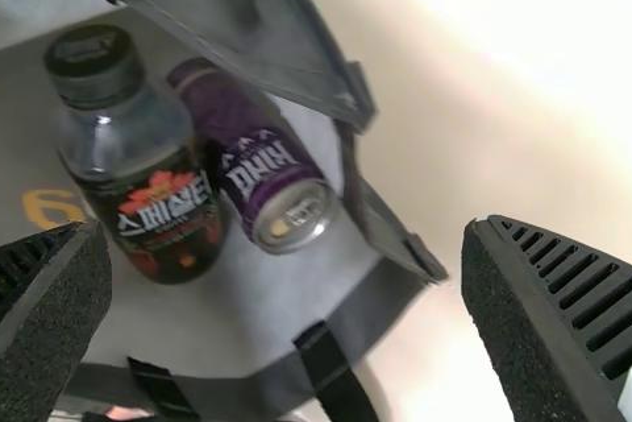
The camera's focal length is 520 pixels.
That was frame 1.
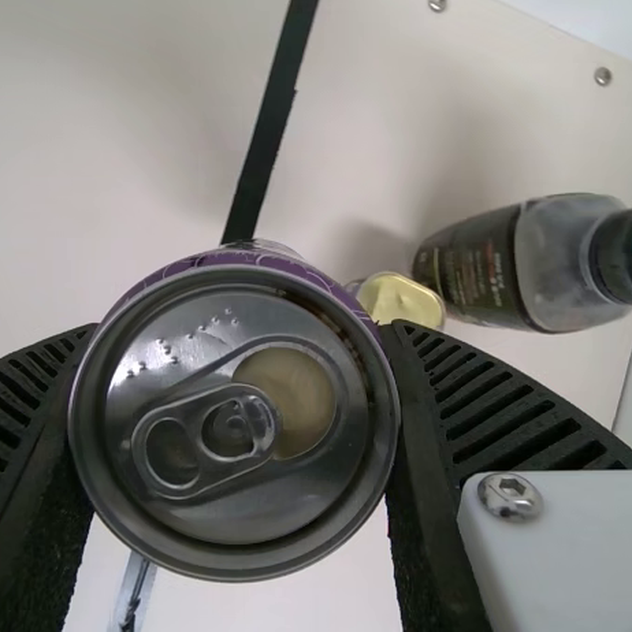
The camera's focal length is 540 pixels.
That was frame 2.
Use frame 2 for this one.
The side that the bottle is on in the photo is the right.
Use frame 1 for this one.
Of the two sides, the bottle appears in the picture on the left.
